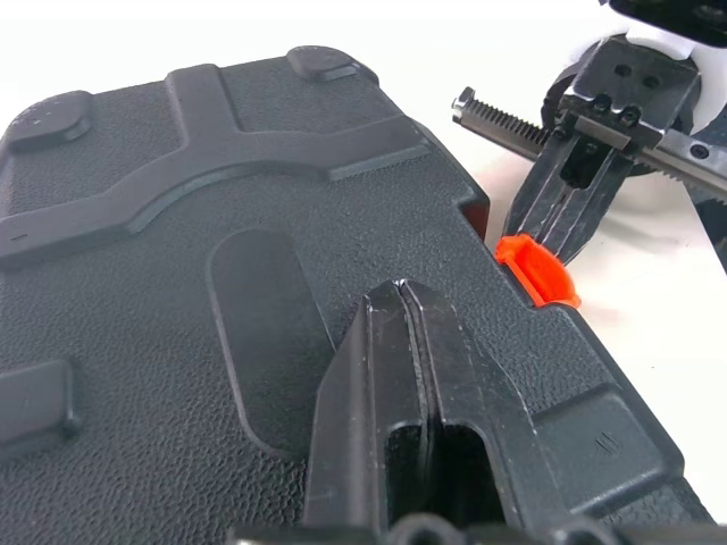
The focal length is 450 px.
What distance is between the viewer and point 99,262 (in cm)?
10.9

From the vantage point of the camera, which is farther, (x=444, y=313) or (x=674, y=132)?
(x=674, y=132)

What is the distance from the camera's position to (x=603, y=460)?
7.9 centimetres

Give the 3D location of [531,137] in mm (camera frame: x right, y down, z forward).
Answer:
(69, -56, 180)

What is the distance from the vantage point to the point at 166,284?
0.105 m

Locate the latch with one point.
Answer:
[537, 269]

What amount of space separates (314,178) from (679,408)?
134mm

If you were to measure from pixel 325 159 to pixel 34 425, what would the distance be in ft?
0.298

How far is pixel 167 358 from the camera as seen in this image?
3.69 inches

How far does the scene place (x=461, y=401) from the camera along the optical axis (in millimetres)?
60

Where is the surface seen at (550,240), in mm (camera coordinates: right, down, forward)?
(65, -12, 154)

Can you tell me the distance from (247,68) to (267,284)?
9.8 centimetres

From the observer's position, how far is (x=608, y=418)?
3.34 inches

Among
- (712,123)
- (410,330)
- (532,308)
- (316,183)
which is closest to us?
(410,330)

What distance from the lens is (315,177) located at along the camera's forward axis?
125mm

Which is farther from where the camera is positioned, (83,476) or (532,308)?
(532,308)

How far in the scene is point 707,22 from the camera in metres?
0.141

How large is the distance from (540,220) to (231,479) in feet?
0.416
